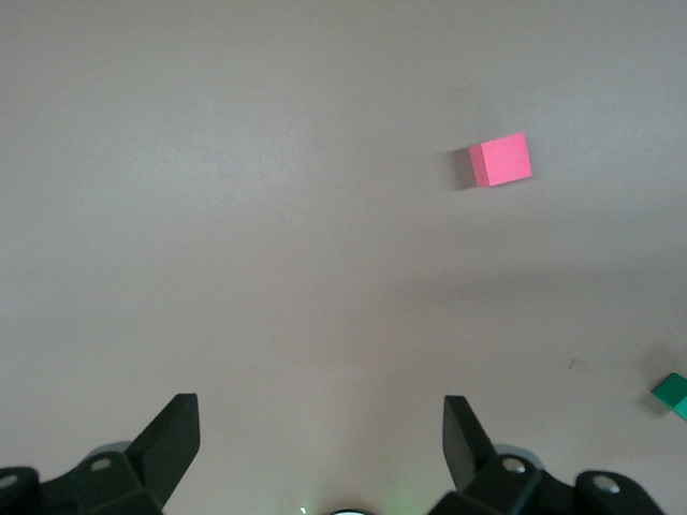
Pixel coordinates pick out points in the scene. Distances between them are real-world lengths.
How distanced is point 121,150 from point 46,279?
0.805 ft

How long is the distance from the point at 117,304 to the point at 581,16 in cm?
81.6

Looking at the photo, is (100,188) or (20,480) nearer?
(20,480)

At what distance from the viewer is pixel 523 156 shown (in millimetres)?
557

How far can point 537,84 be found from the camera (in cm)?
59.5

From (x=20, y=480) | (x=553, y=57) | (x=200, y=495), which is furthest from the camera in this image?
(x=200, y=495)

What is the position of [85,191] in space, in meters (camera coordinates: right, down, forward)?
(-0.402, -0.109, 0.635)

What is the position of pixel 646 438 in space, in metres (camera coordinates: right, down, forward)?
(0.504, 0.296, 0.693)

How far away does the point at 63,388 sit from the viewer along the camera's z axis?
696 mm

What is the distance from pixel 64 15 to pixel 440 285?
2.219ft

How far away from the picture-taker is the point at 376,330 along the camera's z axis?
0.668 meters

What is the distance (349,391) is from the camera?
2.254ft

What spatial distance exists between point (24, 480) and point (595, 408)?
0.788 m

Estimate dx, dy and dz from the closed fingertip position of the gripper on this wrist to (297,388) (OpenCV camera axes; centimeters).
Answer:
(-7.1, 14.8, 52.4)

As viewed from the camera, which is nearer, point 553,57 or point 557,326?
point 553,57

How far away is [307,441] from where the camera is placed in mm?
705

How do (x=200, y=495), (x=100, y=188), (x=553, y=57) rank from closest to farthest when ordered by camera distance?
(x=553, y=57)
(x=100, y=188)
(x=200, y=495)

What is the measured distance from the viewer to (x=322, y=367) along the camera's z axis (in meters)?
0.680

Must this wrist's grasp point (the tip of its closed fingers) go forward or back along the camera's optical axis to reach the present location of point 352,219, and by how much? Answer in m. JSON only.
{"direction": "forward", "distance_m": 0.471}

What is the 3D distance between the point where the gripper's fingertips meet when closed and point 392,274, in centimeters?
49.4

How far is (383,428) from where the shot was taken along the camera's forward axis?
0.698m

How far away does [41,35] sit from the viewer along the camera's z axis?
0.595 metres

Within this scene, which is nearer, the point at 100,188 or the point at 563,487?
the point at 563,487

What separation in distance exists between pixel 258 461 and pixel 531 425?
469 mm

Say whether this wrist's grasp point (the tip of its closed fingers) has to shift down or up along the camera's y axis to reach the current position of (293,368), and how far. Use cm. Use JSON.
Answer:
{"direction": "down", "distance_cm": 11.2}

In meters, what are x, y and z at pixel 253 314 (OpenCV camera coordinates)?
(-0.149, 0.085, 0.666)
